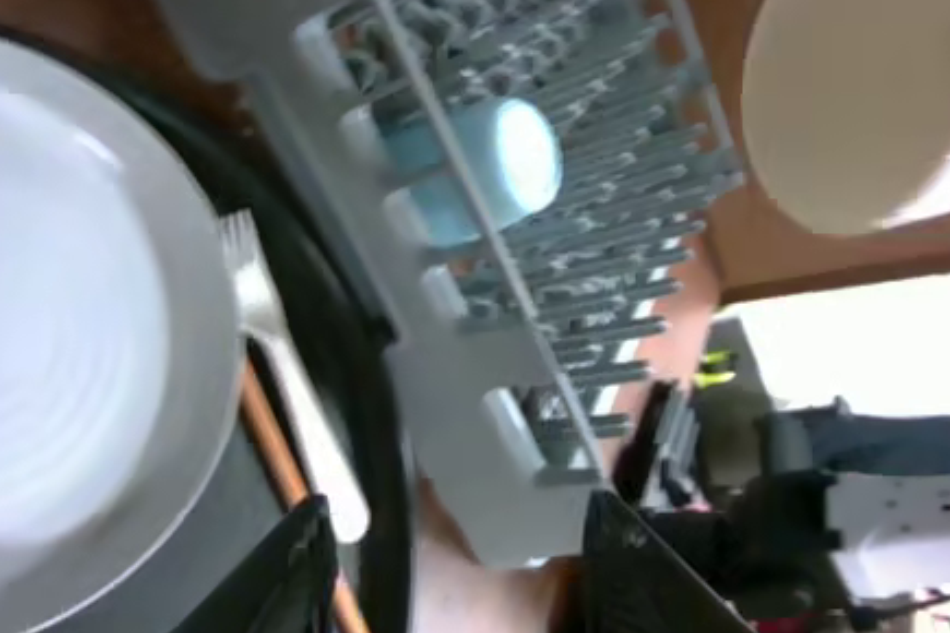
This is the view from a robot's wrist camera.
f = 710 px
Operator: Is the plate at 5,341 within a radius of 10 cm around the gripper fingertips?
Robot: nope
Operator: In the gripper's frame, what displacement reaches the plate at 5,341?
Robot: 15.2 cm to the left, then 5.0 cm down, then 13.0 cm forward
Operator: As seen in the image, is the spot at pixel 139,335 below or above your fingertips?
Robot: above
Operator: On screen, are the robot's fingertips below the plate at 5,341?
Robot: yep
